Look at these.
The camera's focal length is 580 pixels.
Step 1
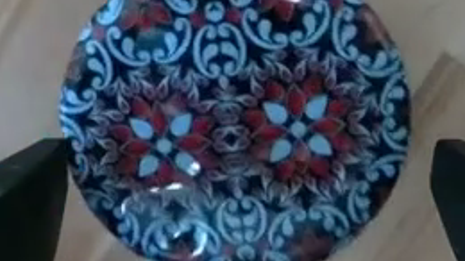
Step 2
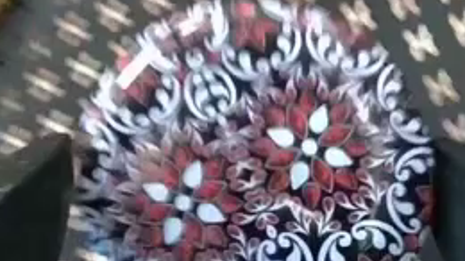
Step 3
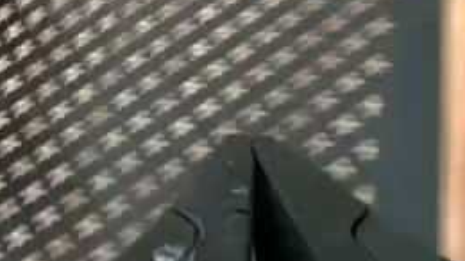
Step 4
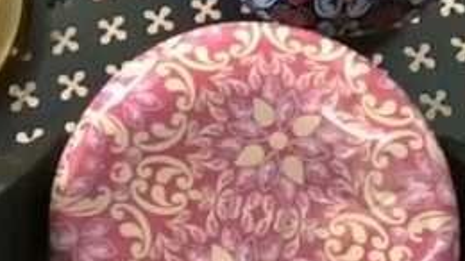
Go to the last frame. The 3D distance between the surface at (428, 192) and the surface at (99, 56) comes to 7 cm.
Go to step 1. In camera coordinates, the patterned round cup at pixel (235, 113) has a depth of 10 cm.
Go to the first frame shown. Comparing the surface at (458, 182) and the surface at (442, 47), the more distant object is the surface at (442, 47).
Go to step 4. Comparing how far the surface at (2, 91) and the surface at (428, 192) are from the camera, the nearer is the surface at (428, 192).
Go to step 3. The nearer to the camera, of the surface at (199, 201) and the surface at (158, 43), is the surface at (199, 201).
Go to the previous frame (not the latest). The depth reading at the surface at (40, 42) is 21 cm.
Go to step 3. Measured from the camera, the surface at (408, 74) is 19 cm away.
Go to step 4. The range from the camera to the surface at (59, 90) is 12 cm.
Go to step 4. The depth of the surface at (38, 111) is 12 cm.
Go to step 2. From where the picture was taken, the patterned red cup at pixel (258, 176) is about 10 cm away.
